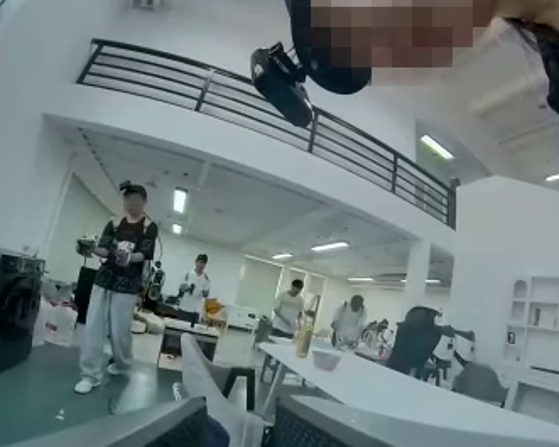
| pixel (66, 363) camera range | 1.47 metres |
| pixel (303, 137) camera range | 3.39 metres |
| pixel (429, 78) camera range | 4.90 metres |
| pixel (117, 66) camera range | 2.61 metres |
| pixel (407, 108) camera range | 4.49 metres |
